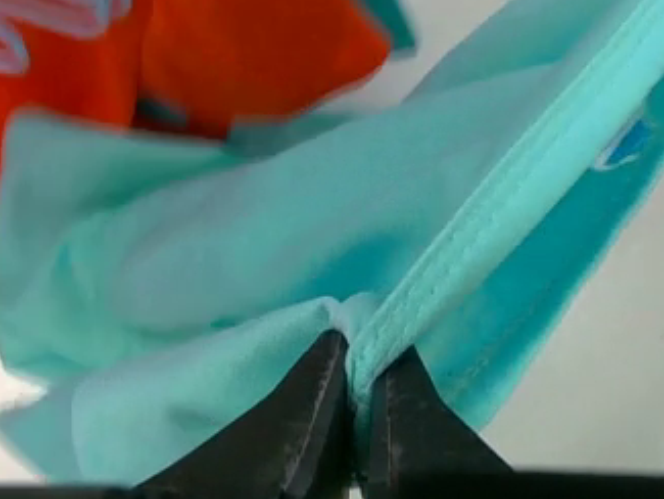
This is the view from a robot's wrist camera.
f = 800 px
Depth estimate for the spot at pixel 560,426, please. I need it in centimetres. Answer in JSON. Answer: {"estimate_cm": 51.8}
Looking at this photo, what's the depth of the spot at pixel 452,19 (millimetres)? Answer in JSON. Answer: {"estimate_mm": 617}
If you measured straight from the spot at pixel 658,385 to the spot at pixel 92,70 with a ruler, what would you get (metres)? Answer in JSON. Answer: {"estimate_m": 0.411}
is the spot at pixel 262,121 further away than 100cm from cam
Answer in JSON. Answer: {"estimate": false}
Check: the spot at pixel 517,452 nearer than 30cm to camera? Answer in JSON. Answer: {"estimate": false}
